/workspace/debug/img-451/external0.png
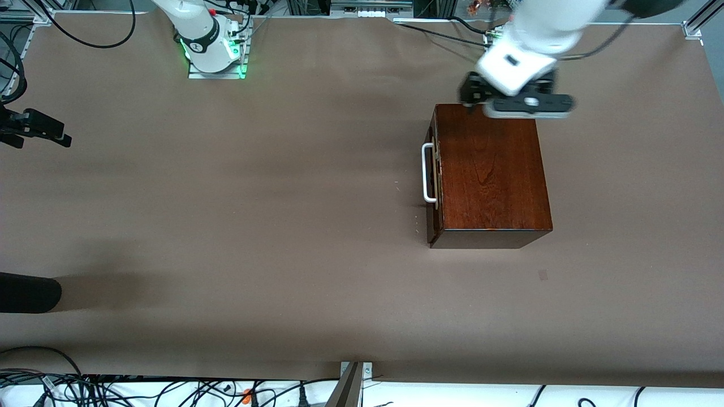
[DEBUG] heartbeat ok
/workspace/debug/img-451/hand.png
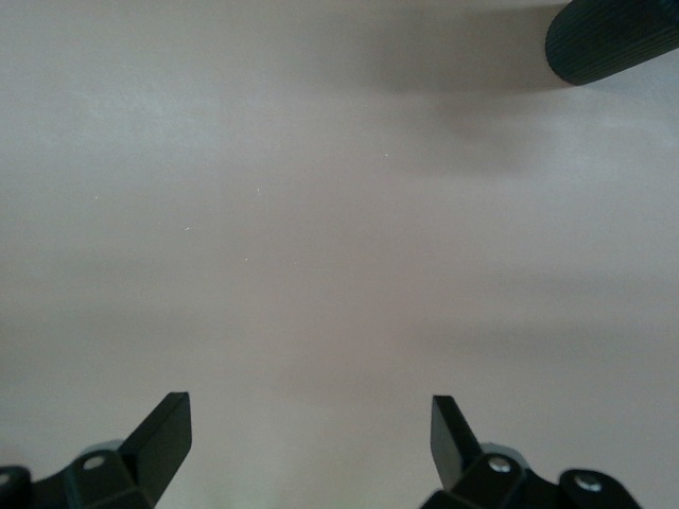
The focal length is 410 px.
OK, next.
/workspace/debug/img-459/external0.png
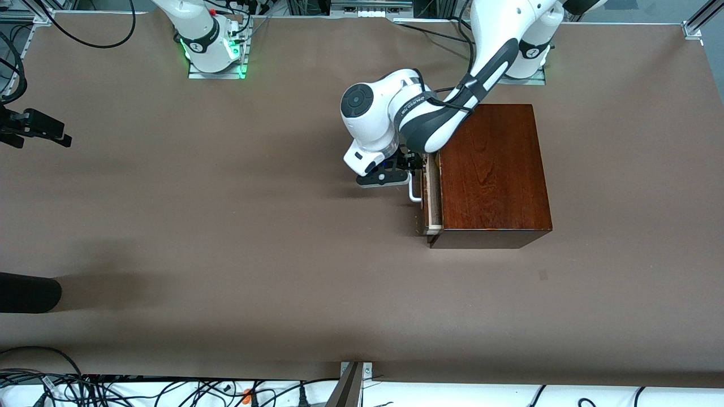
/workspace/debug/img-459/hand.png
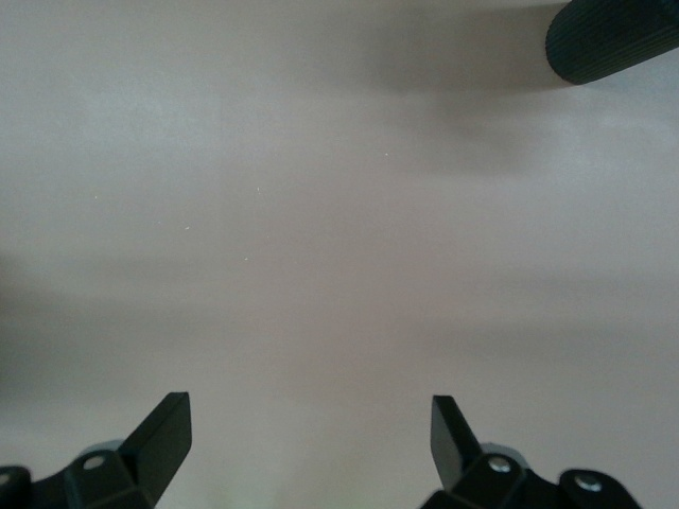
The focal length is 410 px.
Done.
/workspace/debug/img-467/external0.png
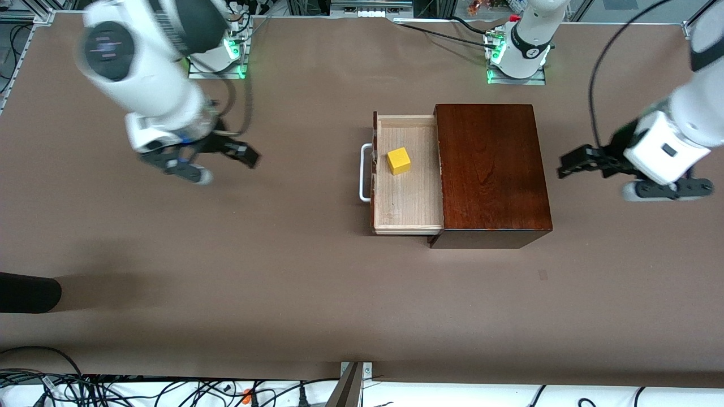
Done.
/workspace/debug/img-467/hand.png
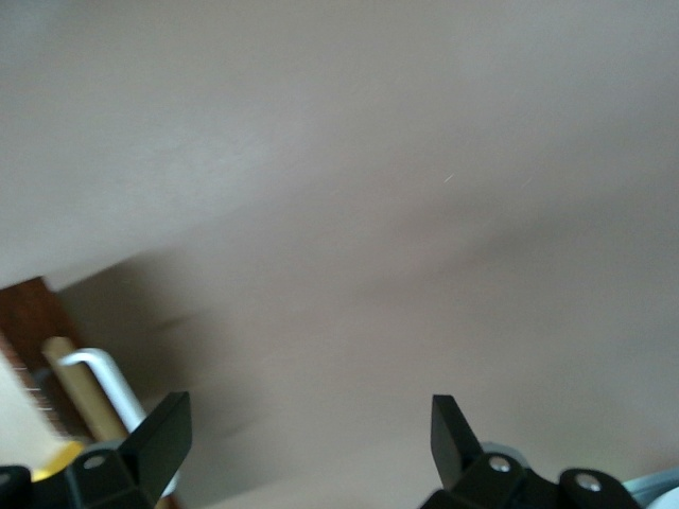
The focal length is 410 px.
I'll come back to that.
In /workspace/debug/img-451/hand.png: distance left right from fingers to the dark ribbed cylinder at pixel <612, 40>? 10.0 inches right
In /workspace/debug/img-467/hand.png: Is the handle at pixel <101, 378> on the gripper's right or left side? Left
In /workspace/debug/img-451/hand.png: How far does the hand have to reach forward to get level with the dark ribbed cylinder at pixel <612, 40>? 8.8 inches
